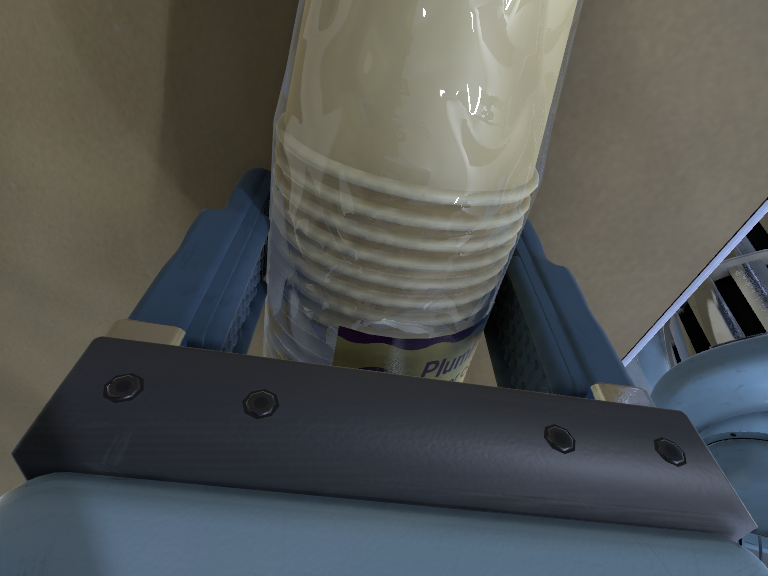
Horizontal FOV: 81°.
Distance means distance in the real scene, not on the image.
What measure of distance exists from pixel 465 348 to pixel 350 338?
0.03 m

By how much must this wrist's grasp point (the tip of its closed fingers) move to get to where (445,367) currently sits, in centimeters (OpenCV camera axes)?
(1.7, 4.2, -2.9)

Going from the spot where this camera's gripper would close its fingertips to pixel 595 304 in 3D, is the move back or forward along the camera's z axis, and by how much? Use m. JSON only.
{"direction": "forward", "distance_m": 0.032}

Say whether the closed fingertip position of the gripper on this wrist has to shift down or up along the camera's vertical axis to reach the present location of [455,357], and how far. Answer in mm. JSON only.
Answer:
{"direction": "down", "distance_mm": 40}

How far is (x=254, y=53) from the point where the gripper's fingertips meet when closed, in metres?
0.08

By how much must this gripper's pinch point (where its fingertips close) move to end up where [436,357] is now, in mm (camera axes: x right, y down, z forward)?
(14, 39, -34)

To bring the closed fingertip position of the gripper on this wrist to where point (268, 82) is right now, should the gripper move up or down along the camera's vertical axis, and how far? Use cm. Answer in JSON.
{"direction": "up", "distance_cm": 5.8}

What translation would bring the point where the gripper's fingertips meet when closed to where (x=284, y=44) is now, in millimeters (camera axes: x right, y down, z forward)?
(-36, -67, 9)

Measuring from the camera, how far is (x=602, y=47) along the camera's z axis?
14.0 centimetres

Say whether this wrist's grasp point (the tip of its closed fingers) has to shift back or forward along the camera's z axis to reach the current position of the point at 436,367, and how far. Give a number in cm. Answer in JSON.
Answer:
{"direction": "back", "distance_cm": 3.1}

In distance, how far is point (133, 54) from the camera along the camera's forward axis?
17.6 centimetres

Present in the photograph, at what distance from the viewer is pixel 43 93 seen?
0.20m

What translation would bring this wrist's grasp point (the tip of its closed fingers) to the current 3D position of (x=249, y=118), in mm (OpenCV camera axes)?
(-54, -47, 26)

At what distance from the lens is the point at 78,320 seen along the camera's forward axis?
0.879ft

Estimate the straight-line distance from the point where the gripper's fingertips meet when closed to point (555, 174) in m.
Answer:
0.07

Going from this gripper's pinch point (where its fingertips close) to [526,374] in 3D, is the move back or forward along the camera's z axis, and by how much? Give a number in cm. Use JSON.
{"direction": "back", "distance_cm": 4.3}

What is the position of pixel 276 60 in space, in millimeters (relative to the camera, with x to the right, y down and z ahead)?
(-40, -84, 165)

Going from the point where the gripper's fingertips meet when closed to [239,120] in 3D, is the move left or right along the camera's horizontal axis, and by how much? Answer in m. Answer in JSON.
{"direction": "left", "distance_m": 0.059}
